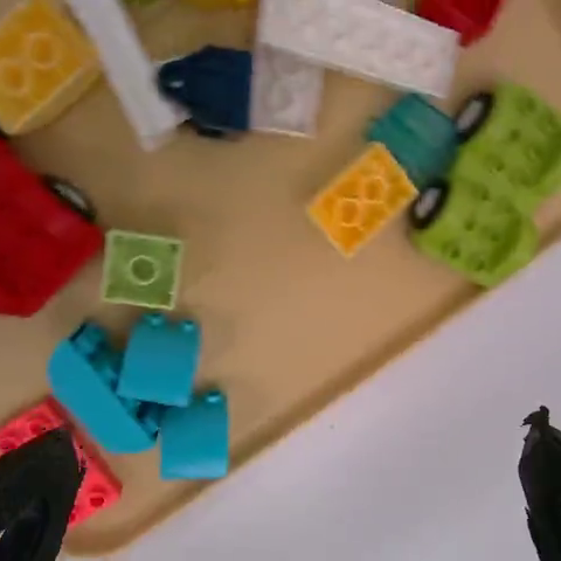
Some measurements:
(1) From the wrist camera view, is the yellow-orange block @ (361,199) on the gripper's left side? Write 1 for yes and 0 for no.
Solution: 0
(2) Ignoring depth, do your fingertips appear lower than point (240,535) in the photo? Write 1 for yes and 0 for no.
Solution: 0.
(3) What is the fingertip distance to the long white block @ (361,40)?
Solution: Around 7.2 inches.
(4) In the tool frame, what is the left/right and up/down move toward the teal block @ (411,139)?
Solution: Right 2.2 inches and up 1.5 inches.
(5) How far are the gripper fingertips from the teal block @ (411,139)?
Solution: Around 6.9 inches.
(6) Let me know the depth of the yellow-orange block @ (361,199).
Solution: Around 8.6 inches.
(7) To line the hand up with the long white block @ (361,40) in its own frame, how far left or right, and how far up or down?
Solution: Right 1.1 inches and up 3.2 inches.
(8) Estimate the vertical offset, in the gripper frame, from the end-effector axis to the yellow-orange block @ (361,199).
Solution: Up 0.5 inches.
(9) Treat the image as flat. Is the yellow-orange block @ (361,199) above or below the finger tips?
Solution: Above.
